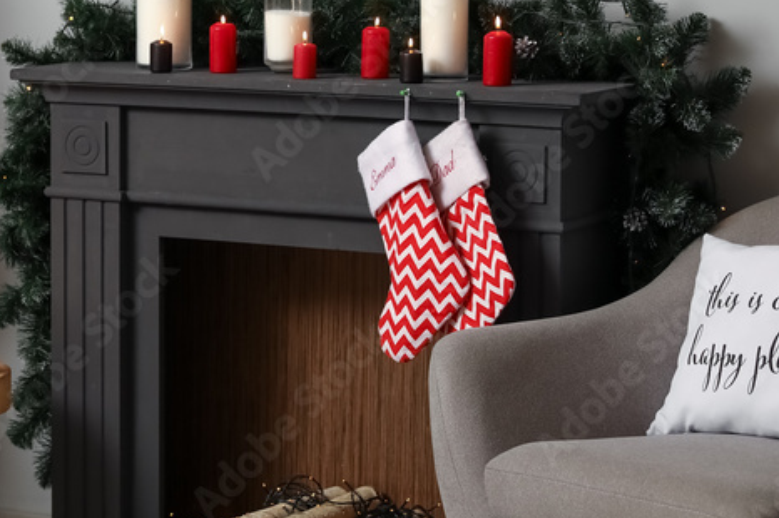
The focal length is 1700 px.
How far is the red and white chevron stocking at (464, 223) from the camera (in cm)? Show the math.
Edge pixels: (460, 117), (487, 326)
True size ≈ 37.6 cm
Size in pixels = √((487 − 460)² + (326 − 117)²) = 211 px
Depth = focal length × true size ÷ size in pixels = 1700 × 37.6 ÷ 211 = 302.9 cm
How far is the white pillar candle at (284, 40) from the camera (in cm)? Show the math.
Edge pixels: (287, 9), (287, 70)
True size ≈ 12.0 cm
Size in pixels = 70 − 9 = 61 px
Depth = focal length × true size ÷ size in pixels = 1700 × 12.0 ÷ 61 = 334.4 cm
